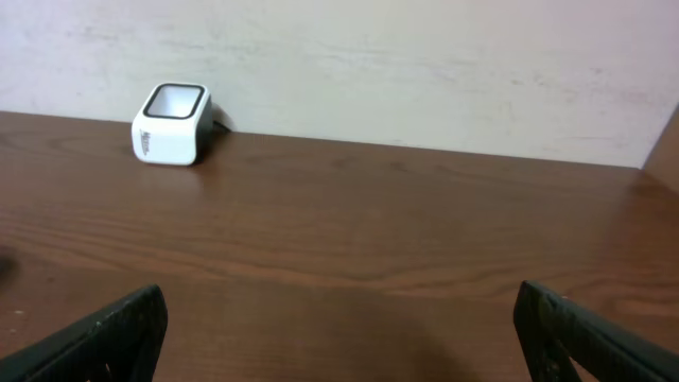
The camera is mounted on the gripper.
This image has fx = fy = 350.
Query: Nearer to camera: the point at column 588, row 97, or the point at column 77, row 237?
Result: The point at column 77, row 237
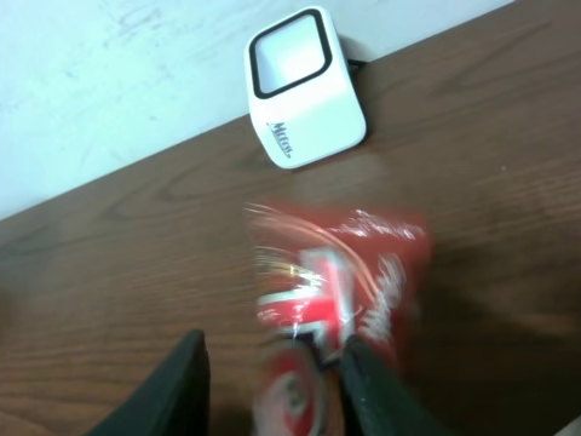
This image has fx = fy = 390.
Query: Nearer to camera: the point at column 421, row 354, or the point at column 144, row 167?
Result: The point at column 421, row 354
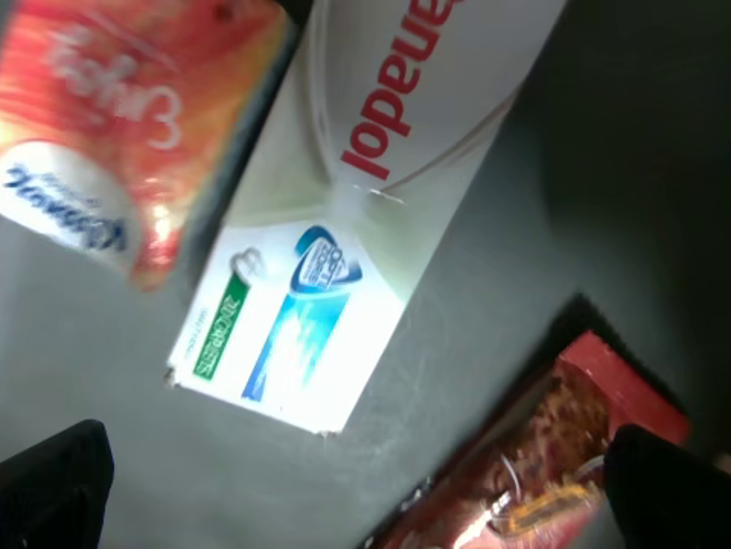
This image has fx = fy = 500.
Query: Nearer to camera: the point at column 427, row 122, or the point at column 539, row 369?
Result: The point at column 427, row 122
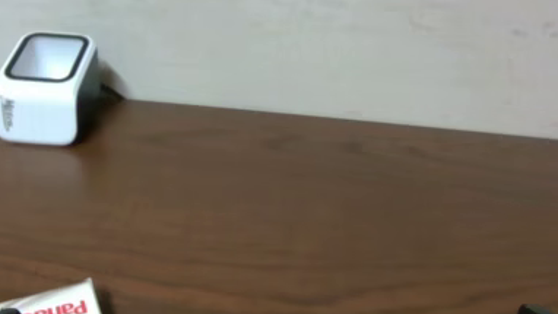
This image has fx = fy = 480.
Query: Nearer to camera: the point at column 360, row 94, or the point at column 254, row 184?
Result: The point at column 254, row 184
